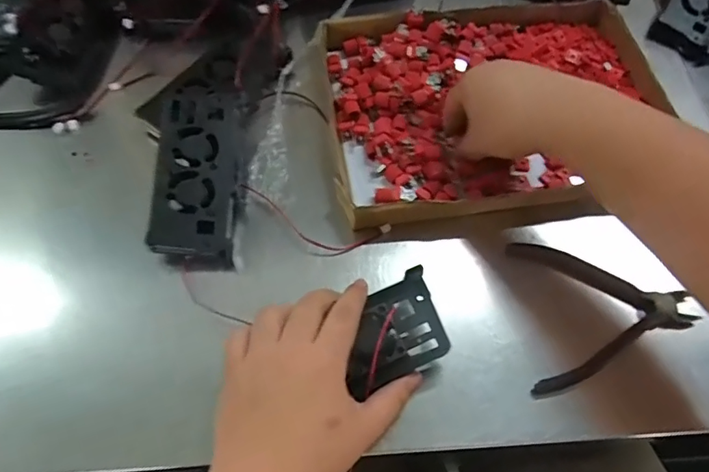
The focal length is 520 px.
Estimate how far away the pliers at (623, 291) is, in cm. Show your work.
Opposite edges: (506, 246), (700, 318)
True size parallel to the image plane ≈ 16.8 cm
Apparent size = sqrt((700 - 506)^2 + (318 - 246)^2) = 207 px
Distance = focal length * true size / apparent size = 520 * 16.8 / 207 = 42.2 cm
